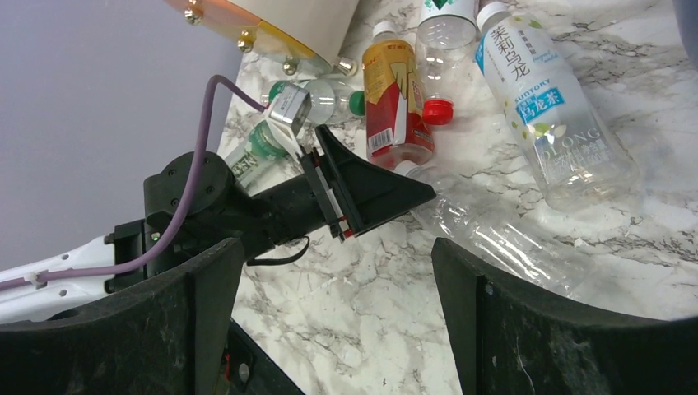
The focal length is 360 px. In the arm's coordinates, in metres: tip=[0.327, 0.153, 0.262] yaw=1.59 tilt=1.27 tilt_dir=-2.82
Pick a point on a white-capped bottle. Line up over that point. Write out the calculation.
White-capped bottle: at (583, 164)
Where the gripper would land: (531, 272)
Gap right in the picture: about 0.065 m
Gap up in the picture: about 0.069 m
Picture right, in the arm's axes = (cos(yaw), sin(yaw)) = (cos(1.59), sin(1.59)) = (-0.019, 1.000)
Picture up, in the arm's axes = (-sin(yaw), cos(yaw)) = (-1.000, -0.019)
Move = gap right * picture right + gap up * picture up = 0.065 * (-0.019, 1.000) + 0.069 * (-1.000, -0.019) = (-0.070, 0.064) m
Goal = tip + move = (0.327, 0.153) + (-0.070, 0.064) = (0.257, 0.217) m
Distance to move = sqrt((-0.070)^2 + 0.064^2) = 0.095 m
Lined up before moving (within 0.02 m)? 0.095 >= 0.02, so no
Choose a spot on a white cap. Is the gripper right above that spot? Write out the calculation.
White cap: at (483, 16)
Where the gripper would land: (531, 272)
Gap right in the picture: about 0.006 m (as if seen from straight overhead; perspective puts the point's pixel left of the landing spot)
Gap up in the picture: about 0.246 m
Picture right, in the arm's axes = (cos(yaw), sin(yaw)) = (cos(1.59), sin(1.59)) = (-0.019, 1.000)
Picture up, in the arm's axes = (-sin(yaw), cos(yaw)) = (-1.000, -0.019)
Move = gap right * picture right + gap up * picture up = 0.006 * (-0.019, 1.000) + 0.246 * (-1.000, -0.019) = (-0.246, 0.001) m
Goal = tip + move = (0.327, 0.153) + (-0.246, 0.001) = (0.081, 0.154) m
Distance to move = sqrt((-0.246)^2 + 0.001^2) = 0.246 m
Lined up (within 0.02 m)? 0.246 >= 0.02, so no
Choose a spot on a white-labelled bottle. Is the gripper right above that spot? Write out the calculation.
White-labelled bottle: at (447, 32)
Where the gripper would land: (531, 272)
Gap right in the picture: about -0.028 m
Gap up in the picture: about 0.241 m
Picture right, in the arm's axes = (cos(yaw), sin(yaw)) = (cos(1.59), sin(1.59)) = (-0.019, 1.000)
Picture up, in the arm's axes = (-sin(yaw), cos(yaw)) = (-1.000, -0.019)
Move = gap right * picture right + gap up * picture up = -0.028 * (-0.019, 1.000) + 0.241 * (-1.000, -0.019) = (-0.240, -0.033) m
Goal = tip + move = (0.327, 0.153) + (-0.240, -0.033) = (0.087, 0.120) m
Distance to move = sqrt((-0.240)^2 + (-0.033)^2) = 0.242 m
Lined up (within 0.02 m)? 0.242 >= 0.02, so no
